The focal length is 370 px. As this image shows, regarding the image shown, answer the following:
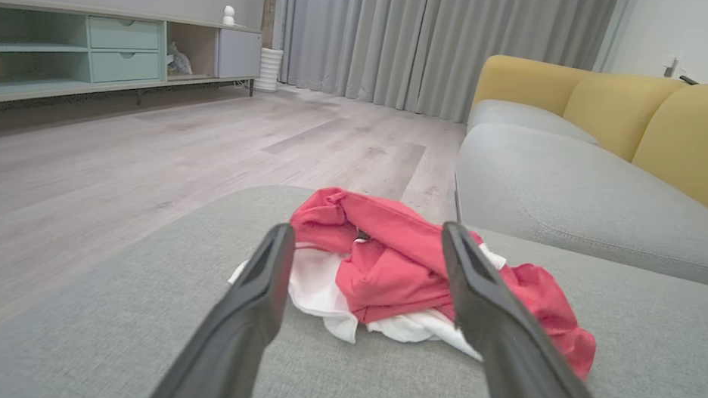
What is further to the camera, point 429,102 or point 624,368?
point 429,102

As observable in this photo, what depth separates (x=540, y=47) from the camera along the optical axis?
325.0cm

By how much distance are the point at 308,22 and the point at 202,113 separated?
199.6 centimetres

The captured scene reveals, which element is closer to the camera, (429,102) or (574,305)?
(574,305)

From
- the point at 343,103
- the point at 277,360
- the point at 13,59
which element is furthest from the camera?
the point at 343,103

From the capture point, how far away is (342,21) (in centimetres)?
361.9

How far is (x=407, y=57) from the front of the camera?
3.571 m

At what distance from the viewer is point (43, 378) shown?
20.3 cm

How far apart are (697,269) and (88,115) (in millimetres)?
2318

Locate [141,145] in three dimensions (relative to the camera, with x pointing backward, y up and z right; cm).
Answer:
(-157.5, 22.6, -89.5)

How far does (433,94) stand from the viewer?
3.618 meters

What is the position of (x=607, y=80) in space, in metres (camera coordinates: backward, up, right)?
(-2.009, 0.668, 1.419)

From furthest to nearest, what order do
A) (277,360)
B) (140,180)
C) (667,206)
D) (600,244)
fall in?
1. (140,180)
2. (667,206)
3. (600,244)
4. (277,360)

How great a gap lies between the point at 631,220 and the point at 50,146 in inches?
72.57

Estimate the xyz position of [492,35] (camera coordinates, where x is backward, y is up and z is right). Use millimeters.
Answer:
(-3321, 1485, 1261)

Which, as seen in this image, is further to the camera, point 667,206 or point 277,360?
point 667,206

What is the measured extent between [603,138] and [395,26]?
2352mm

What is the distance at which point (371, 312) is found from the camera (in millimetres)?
252

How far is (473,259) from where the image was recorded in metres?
0.092

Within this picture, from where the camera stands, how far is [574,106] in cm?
235.2

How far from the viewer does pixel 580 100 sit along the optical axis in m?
2.274

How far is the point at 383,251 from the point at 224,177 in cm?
123.2

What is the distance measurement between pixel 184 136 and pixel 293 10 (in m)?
2.490
